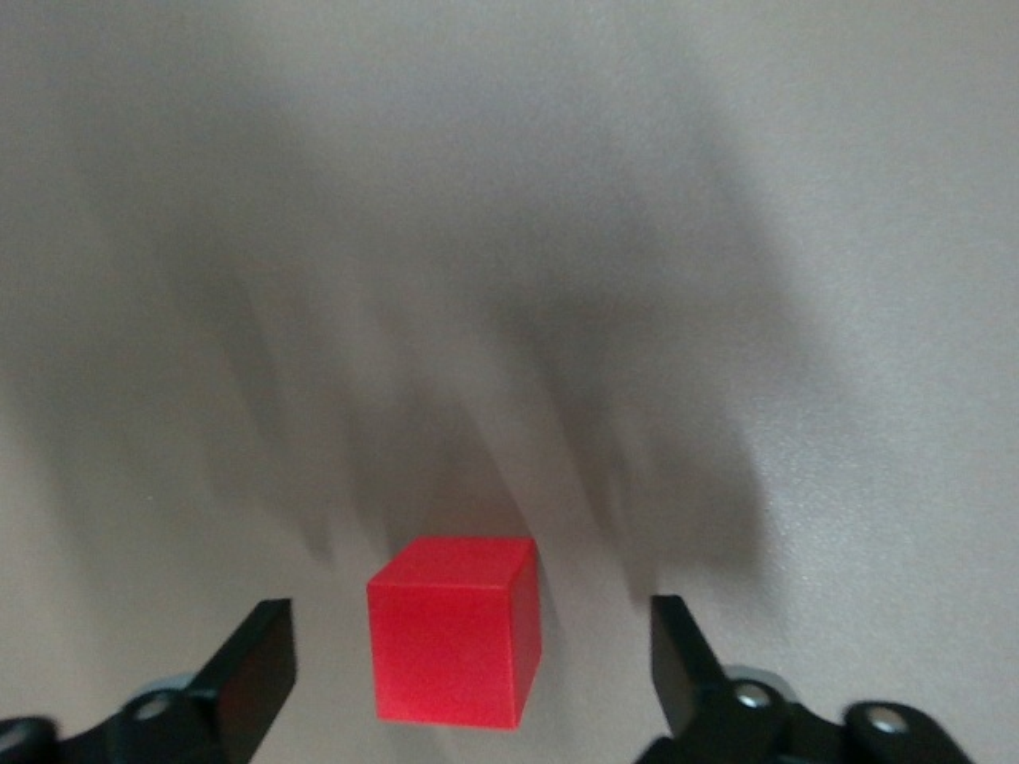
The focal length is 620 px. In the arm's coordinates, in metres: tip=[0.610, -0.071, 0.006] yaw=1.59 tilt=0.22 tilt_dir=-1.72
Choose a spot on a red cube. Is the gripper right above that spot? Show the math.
Red cube: at (454, 619)
Where the gripper would land: (472, 608)
Error right in the picture ≈ 0.003 m
Error up in the picture ≈ 0.008 m
Picture right, in the arm's axes = (cos(yaw), sin(yaw)) = (cos(1.59), sin(1.59)) = (-0.019, 1.000)
Picture up, in the arm's axes = (-sin(yaw), cos(yaw)) = (-1.000, -0.019)
Move = error right · picture right + error up · picture up = 0.003 · (-0.019, 1.000) + 0.008 · (-1.000, -0.019) = (-0.008, 0.003) m
Target = tip + move = (0.610, -0.071) + (-0.008, 0.003) = (0.602, -0.068) m
Length of the move = √((-0.008)² + 0.003²) = 0.009 m
Lined up (within 0.02 m)? 0.009 < 0.02, so yes
